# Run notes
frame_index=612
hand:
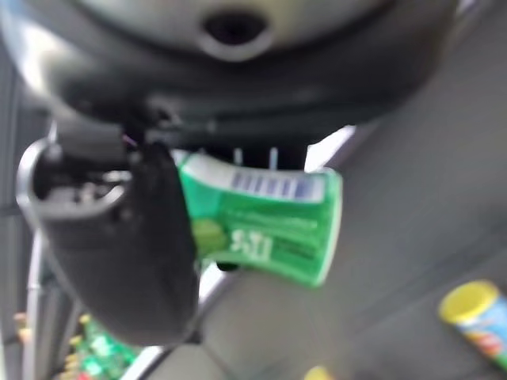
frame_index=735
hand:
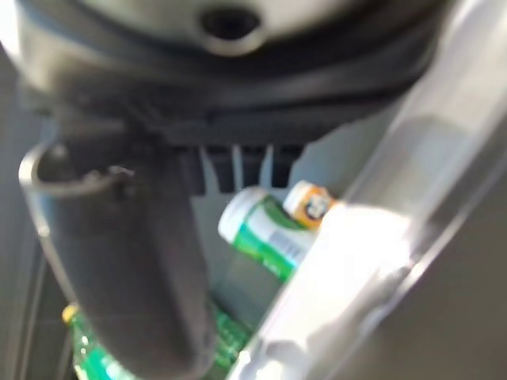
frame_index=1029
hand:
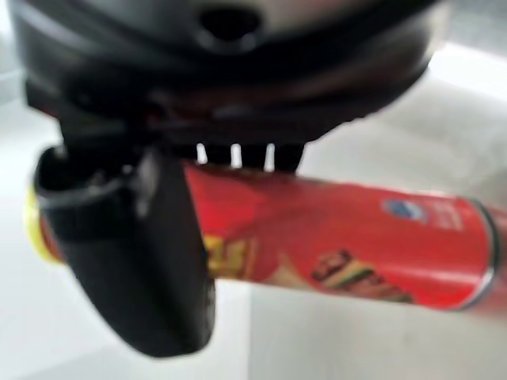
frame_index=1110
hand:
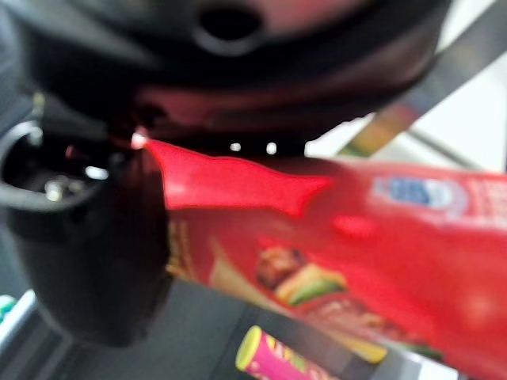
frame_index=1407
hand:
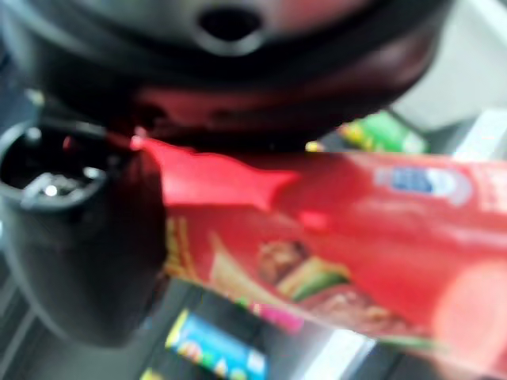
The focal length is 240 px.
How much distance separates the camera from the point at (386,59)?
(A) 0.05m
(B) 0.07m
A
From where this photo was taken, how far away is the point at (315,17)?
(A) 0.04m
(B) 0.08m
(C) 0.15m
A
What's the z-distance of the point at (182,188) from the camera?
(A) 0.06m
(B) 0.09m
B
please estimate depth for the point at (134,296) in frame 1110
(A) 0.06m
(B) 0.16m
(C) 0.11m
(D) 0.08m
D
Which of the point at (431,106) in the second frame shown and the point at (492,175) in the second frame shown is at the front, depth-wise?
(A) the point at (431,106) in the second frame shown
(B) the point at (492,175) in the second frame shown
A
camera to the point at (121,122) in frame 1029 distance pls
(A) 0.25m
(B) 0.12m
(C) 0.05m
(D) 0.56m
C
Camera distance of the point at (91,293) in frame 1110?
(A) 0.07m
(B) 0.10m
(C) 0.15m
A
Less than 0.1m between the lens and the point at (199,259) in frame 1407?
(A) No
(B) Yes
B
